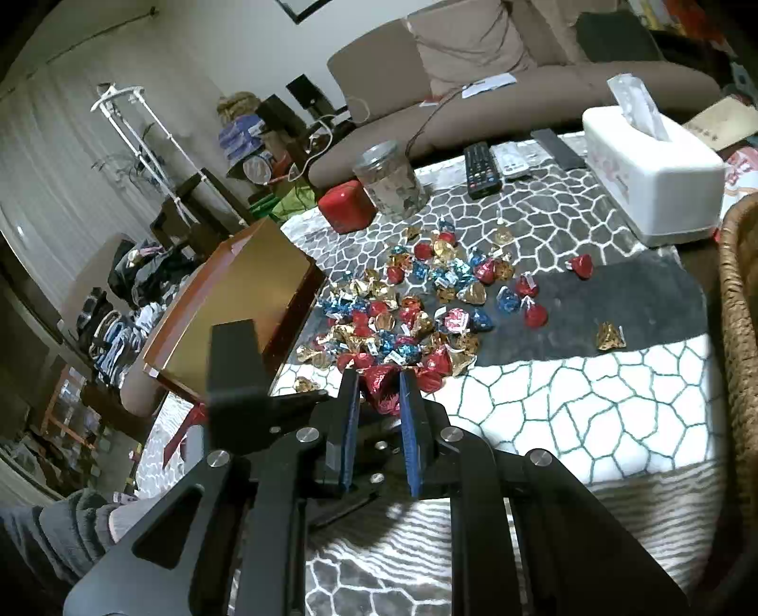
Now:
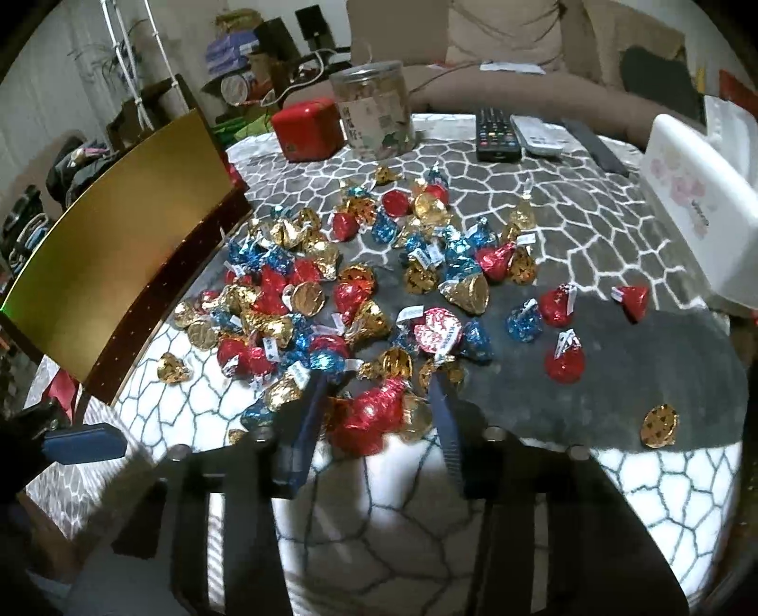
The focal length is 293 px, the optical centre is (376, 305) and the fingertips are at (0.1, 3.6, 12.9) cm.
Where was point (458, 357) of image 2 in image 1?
[473, 330]
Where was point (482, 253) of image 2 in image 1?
[477, 269]
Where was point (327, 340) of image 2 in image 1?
[404, 338]
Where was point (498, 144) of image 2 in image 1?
[482, 183]
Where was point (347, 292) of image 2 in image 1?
[407, 311]
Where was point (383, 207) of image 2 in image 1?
[415, 257]
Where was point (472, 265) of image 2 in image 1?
[471, 277]
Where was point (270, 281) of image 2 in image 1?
[359, 318]
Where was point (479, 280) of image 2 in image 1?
[476, 285]
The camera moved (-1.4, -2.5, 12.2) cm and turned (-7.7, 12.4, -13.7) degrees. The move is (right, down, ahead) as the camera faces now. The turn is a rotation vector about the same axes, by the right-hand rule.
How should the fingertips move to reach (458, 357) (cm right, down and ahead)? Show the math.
Match in image 1: (473, 330)
Lens distortion: small
With the camera's turn undone = (473, 330) rotated by (7.7, -12.4, 13.7) degrees = (403, 304)
Parallax in x = 403 − 458 = -55 px
Pixels from centre = 403 − 376 = 27 px
Depth = (focal length × move right − pixels from centre × move ahead) / parallax = (293 × (-1.4) − 27 × 12.2) / (-55) = (-410.2 − 329.4) / (-55) = -739.6 / (-55) = 13.4 cm
Right of the camera ≈ 3.9 cm
Down from the camera ≈ 2.5 cm
From the fingertips = (right, down, depth) − fingertips = (3.9, 2.5, 13.4) − (0.1, 3.6, 12.9) = (3.8, -1.1, 0.5) cm
Between the fingers? maybe
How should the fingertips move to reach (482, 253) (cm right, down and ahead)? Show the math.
Match in image 1: (477, 269)
Lens distortion: small
With the camera's turn undone = (477, 269) rotated by (7.7, -12.4, 13.7) degrees = (422, 248)
Parallax in x = 422 − 482 = -60 px
Pixels from centre = 422 − 376 = 46 px
Depth = (focal length × move right − pixels from centre × move ahead) / parallax = (293 × (-1.4) − 46 × 12.2) / (-60) = (-410.2 − 561.2) / (-60) = -971.4 / (-60) = 16.2 cm
Right of the camera ≈ 6.2 cm
Down from the camera ≈ -3.0 cm
From the fingertips = (right, down, depth) − fingertips = (6.2, -3.0, 16.2) − (0.1, 3.6, 12.9) = (6.1, -6.6, 3.3) cm
Between the fingers? no
